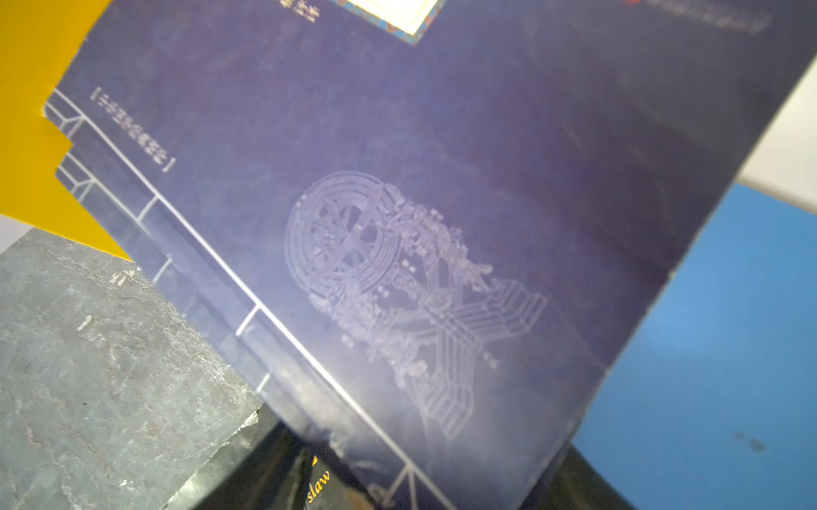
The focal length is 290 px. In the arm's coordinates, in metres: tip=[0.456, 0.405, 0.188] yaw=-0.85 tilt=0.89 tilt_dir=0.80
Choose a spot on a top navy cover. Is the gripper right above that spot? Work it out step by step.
Top navy cover: pixel (441, 221)
Going straight down, the gripper lands at: (408, 409)
Gap right in the picture ~ 0.012 m
Gap up in the picture ~ 0.041 m
Picture right, in the arm's axes = (cos(yaw), sin(yaw)) = (cos(-0.85), sin(-0.85)) = (0.660, -0.751)
Picture up, in the arm's axes = (-sin(yaw), cos(yaw)) = (0.751, 0.660)
Move = gap right * picture right + gap up * picture up = 0.012 * (0.660, -0.751) + 0.041 * (0.751, 0.660) = (0.039, 0.018) m
New position = tip + move = (0.456, 0.405) + (0.039, 0.018) = (0.495, 0.423) m
Distance to move = sqrt(0.039**2 + 0.018**2) = 0.043 m
Lined up (within 0.02 m)? 0.043 >= 0.02, so no
